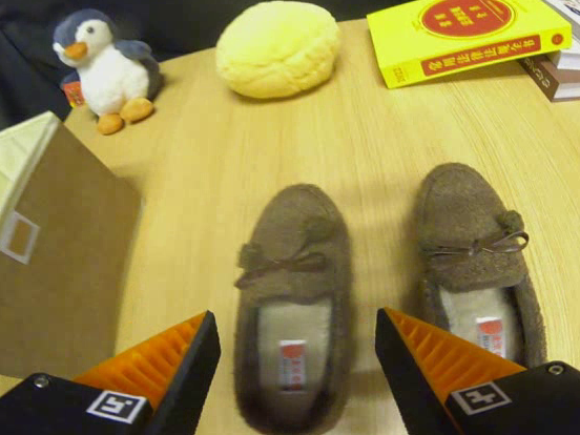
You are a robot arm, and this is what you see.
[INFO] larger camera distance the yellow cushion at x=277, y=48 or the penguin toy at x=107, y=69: the penguin toy
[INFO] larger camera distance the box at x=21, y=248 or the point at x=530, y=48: the point at x=530, y=48
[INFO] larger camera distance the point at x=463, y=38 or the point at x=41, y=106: the point at x=41, y=106
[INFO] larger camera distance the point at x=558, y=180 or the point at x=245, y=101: the point at x=245, y=101
